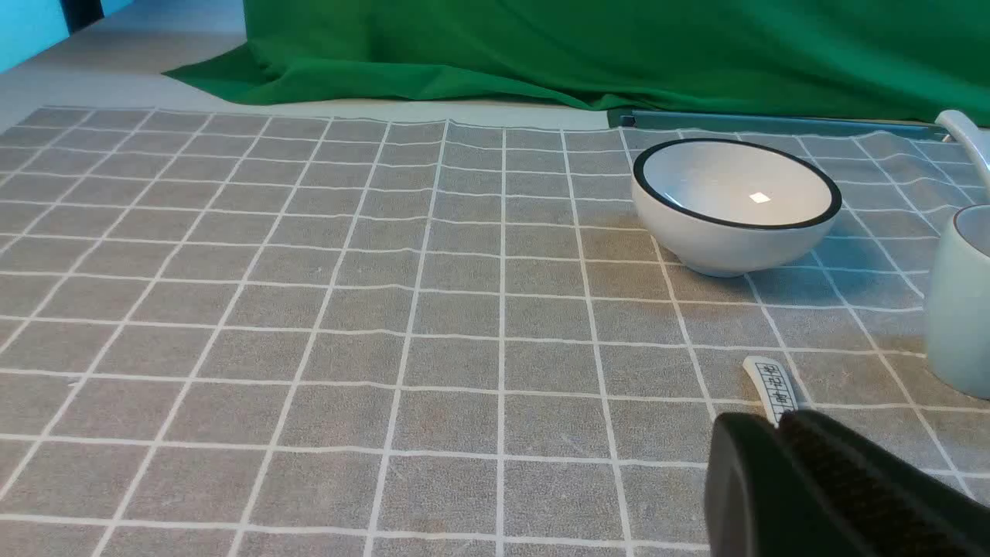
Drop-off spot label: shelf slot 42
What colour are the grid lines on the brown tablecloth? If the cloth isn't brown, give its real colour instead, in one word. Grey
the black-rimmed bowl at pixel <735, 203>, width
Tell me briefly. Around 10.6 cm, I'd say.
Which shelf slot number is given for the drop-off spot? The drop-off spot is shelf slot 42.
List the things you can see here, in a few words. Bowl, light blue cup, white-handled object, checked cloth, green fabric, gripper
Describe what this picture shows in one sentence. A dark gripper reaches over a table covered with a checked cloth, where a bowl, a cup and a small item with a white handle are sitting.
